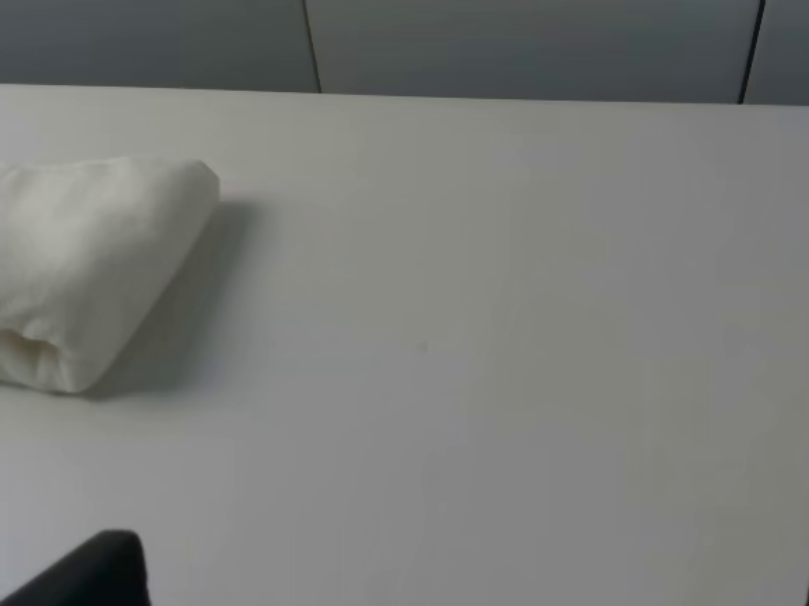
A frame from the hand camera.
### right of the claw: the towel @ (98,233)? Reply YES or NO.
NO.

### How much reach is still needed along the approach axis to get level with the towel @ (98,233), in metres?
Estimated 0.378 m.

